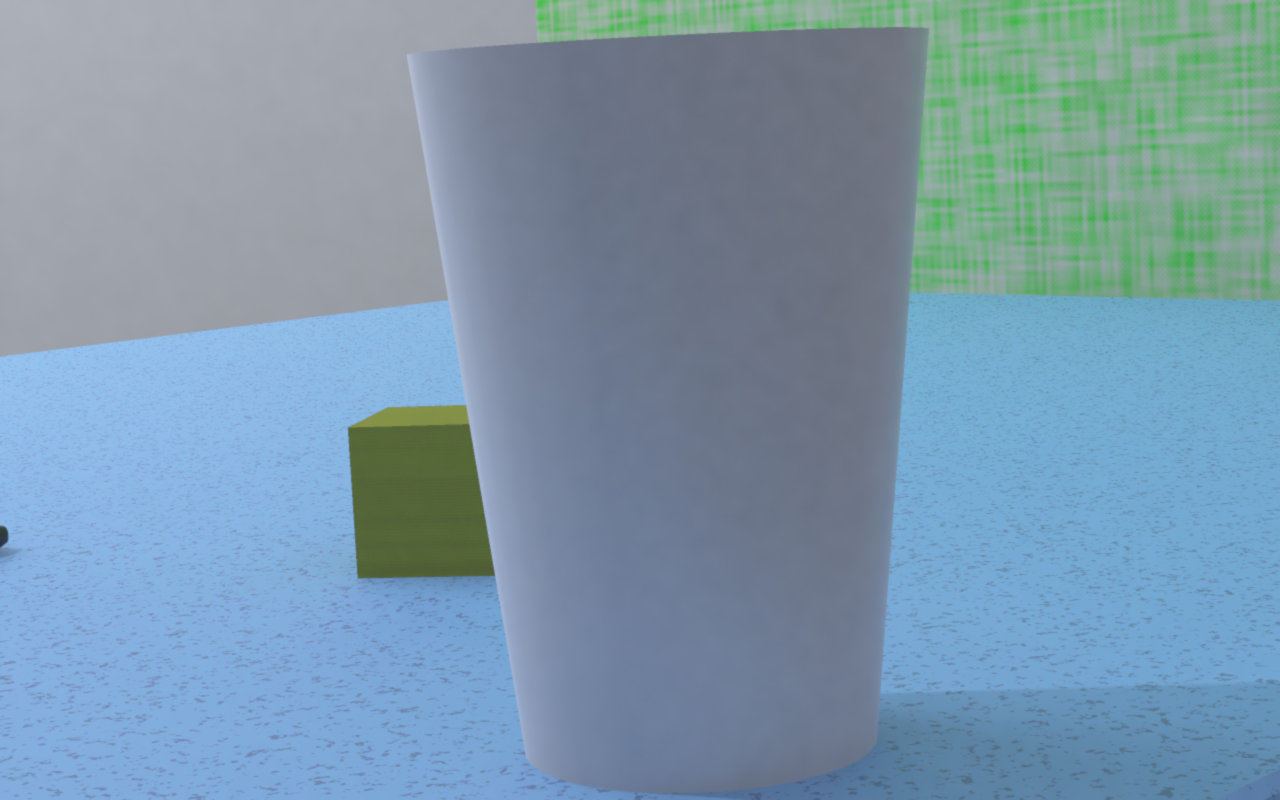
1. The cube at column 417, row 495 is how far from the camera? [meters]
Approx. 0.487 m.
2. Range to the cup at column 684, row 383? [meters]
Approx. 0.313 m.
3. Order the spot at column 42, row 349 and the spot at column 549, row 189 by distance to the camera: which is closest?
The spot at column 549, row 189.
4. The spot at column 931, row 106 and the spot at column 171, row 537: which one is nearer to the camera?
The spot at column 171, row 537.
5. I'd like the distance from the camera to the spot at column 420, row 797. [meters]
Approx. 0.331 m.
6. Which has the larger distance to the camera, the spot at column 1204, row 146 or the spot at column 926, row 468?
The spot at column 1204, row 146.
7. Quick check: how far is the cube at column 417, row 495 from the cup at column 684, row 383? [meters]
Approx. 0.183 m.
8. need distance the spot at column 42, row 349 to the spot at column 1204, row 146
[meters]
Approx. 2.243 m.
